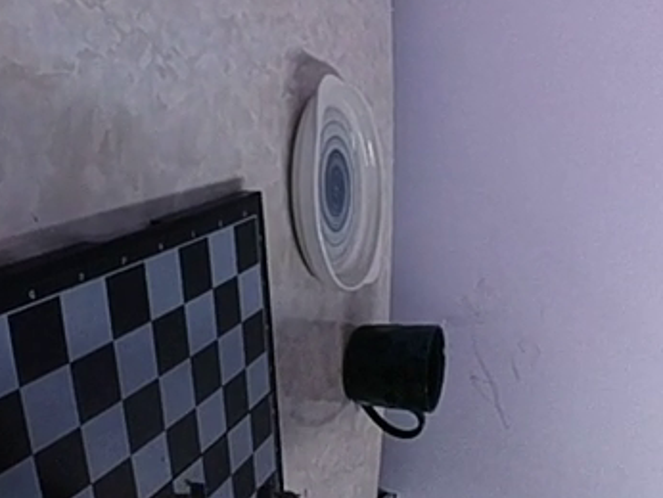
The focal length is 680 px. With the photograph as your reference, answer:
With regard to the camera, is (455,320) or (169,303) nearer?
(169,303)

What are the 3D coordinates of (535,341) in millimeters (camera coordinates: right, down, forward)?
(259, 119, 830)

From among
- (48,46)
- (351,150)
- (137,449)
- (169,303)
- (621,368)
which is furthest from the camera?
(621,368)

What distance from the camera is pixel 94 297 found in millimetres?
296

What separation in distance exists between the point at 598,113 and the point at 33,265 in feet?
2.438

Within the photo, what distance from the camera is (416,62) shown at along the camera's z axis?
2.958 feet

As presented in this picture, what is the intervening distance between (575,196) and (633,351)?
0.677ft

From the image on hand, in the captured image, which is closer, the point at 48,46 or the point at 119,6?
the point at 48,46

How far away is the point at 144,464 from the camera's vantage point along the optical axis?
332mm

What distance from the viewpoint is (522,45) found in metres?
0.852

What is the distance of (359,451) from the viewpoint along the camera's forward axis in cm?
73.1

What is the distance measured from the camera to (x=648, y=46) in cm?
79.2

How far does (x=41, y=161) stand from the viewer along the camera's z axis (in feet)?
0.924

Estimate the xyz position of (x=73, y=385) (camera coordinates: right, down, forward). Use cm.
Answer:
(-11.3, 6.3, 28.2)

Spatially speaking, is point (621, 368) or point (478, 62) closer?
point (621, 368)

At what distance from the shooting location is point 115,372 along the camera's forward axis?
12.24 inches

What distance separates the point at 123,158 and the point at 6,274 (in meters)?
0.112

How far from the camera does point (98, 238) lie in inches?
12.66

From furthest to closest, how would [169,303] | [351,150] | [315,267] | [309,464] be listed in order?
1. [351,150]
2. [309,464]
3. [315,267]
4. [169,303]

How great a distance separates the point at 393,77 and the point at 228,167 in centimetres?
44.5

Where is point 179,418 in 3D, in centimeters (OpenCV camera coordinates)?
(-8.2, 9.5, 36.2)

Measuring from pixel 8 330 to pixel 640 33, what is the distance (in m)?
0.826

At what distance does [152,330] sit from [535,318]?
0.607 meters
